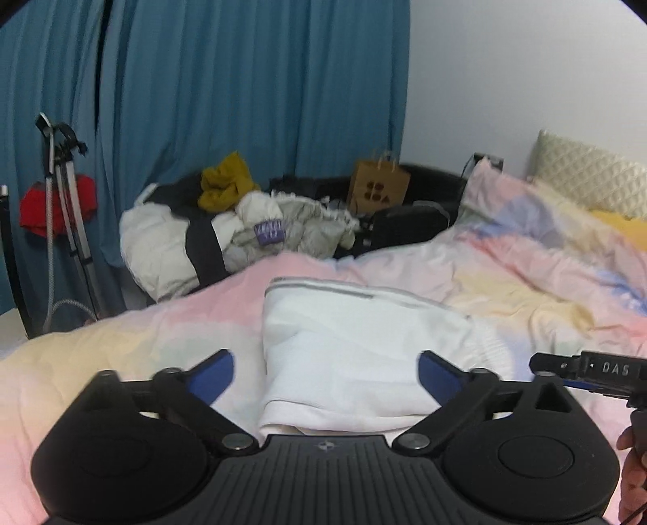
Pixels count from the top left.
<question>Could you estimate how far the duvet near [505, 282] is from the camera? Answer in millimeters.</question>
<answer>Around 670 millimeters</answer>
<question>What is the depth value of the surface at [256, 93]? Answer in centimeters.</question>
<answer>Around 127.5 centimeters</answer>
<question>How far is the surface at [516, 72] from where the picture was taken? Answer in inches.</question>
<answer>Around 41.6 inches</answer>
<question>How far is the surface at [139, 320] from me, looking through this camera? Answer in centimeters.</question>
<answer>Around 45.4 centimeters</answer>
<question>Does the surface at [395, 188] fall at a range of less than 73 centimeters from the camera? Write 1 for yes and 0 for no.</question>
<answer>0</answer>
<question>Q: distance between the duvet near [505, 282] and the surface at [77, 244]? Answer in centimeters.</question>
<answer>Around 160.8 centimeters</answer>
